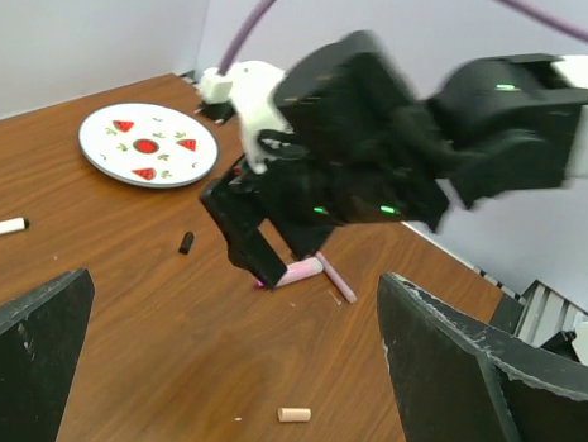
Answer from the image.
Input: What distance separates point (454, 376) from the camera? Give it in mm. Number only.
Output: 96
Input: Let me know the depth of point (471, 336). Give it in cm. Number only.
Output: 9.8
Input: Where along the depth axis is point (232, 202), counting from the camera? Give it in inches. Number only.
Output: 14.4
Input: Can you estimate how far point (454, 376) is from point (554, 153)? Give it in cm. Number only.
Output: 21.9
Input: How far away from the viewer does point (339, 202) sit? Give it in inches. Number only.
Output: 13.1
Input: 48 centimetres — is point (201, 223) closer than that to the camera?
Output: no
